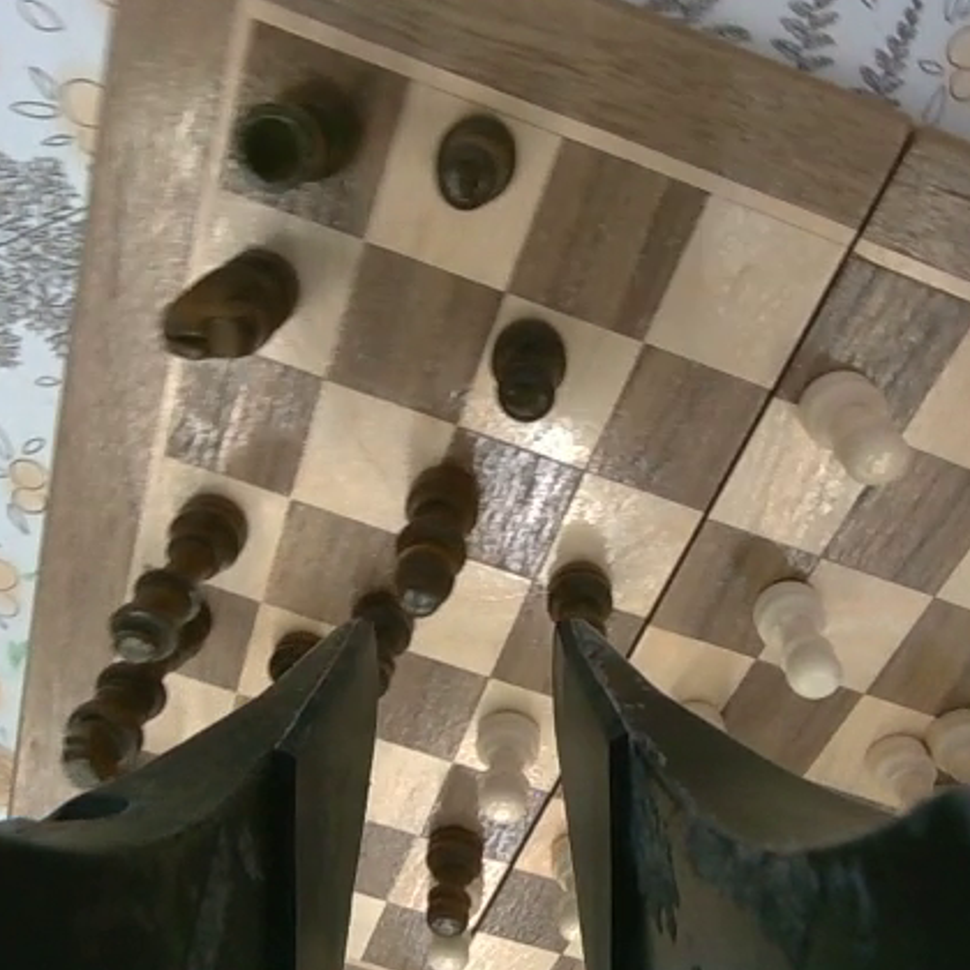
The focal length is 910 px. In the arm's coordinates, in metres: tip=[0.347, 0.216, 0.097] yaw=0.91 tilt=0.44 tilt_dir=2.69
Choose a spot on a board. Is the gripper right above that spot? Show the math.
Board: at (530, 35)
Going straight down, the gripper lands at: (484, 513)
Error right in the picture: about 0.009 m
Error up in the picture: about 0.092 m
Picture right, in the arm's axes = (cos(yaw), sin(yaw)) = (cos(0.91), sin(0.91)) = (0.614, 0.790)
Picture up, in the arm's axes = (-sin(yaw), cos(yaw)) = (-0.790, 0.614)
Move = error right * picture right + error up * picture up = 0.009 * (0.614, 0.790) + 0.092 * (-0.790, 0.614) = (-0.067, 0.064) m
Target = tip + move = (0.347, 0.216) + (-0.067, 0.064) = (0.280, 0.280) m
Length of the move = sqrt((-0.067)^2 + 0.064^2) = 0.093 m
Lined up (within 0.02 m)? 0.093 >= 0.02, so no
